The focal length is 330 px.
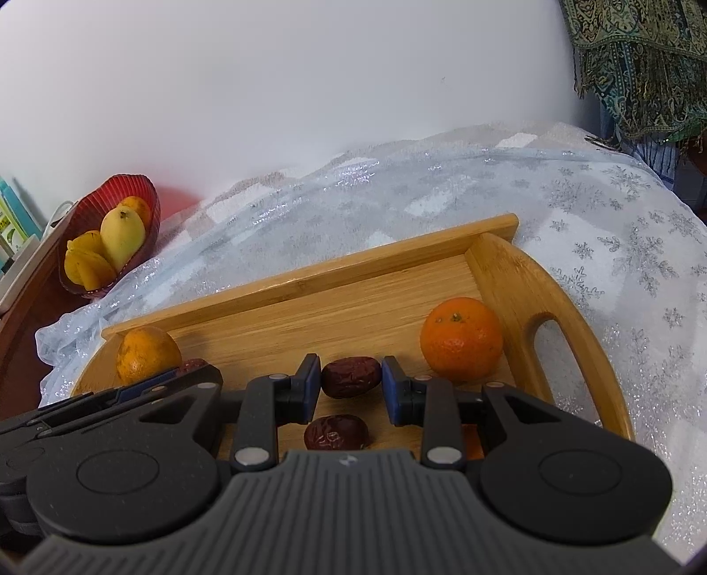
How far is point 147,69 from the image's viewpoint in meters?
0.372

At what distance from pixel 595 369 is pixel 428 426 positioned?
97 millimetres

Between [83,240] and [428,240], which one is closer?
[428,240]

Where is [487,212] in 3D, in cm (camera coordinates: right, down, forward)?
(11.9, -6.0, 26.4)

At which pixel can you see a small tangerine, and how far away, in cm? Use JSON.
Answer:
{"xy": [462, 339], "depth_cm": 14.5}

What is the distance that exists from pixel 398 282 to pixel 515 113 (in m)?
0.443

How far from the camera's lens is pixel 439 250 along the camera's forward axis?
21.9 cm

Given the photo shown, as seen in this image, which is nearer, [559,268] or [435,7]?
[559,268]

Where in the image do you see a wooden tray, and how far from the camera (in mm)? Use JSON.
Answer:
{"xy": [336, 274], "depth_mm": 229}

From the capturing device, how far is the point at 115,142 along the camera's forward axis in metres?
0.450

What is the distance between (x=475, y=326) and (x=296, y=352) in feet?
0.374

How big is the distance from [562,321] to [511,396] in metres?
0.080

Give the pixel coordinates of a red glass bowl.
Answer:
(148, 190)

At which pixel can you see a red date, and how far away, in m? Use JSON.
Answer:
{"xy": [351, 376], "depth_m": 0.135}

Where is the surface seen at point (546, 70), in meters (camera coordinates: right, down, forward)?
(0.327, -0.354, 0.390)

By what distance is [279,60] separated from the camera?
0.398m

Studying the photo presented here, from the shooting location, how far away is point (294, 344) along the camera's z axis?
212mm

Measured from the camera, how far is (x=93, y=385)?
0.712 ft

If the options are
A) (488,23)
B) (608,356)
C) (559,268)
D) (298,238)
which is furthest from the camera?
(488,23)

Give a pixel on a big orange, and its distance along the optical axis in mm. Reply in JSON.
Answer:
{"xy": [148, 354], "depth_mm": 187}

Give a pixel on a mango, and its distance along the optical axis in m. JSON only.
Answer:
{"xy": [122, 237], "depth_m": 0.371}

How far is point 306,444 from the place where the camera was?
149 mm

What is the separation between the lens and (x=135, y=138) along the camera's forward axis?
454 mm
